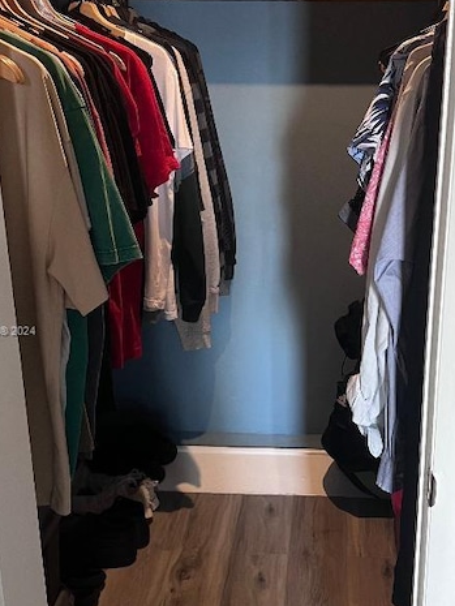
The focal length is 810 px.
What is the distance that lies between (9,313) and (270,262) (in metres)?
1.60

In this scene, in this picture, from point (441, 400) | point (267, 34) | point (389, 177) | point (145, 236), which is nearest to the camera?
point (441, 400)

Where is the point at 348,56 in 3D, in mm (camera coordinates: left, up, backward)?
(-369, 745, -2445)

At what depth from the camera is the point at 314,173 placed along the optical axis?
2.56m

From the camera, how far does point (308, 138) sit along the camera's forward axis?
2.53 metres

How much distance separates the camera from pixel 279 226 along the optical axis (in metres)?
2.62

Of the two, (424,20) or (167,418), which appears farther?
(167,418)

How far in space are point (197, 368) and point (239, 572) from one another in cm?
71

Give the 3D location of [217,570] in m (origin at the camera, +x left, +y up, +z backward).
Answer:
(0.03, -0.82, -2.45)

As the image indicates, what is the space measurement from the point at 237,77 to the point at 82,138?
103 centimetres

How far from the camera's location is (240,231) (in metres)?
2.63

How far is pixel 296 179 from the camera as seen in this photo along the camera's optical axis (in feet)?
8.43

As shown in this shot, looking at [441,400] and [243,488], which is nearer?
[441,400]

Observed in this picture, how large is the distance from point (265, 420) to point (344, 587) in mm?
685

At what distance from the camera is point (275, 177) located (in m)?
2.58

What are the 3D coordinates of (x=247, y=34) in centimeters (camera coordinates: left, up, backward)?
(-6, 81, -247)

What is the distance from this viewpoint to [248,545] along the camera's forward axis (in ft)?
8.44

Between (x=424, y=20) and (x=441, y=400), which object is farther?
(x=424, y=20)

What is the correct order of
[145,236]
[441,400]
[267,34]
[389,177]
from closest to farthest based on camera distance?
[441,400] → [389,177] → [145,236] → [267,34]

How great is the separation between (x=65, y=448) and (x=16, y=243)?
16.1 inches

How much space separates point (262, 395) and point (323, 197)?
723 mm

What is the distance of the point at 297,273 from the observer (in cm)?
266

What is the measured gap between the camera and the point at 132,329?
6.59ft
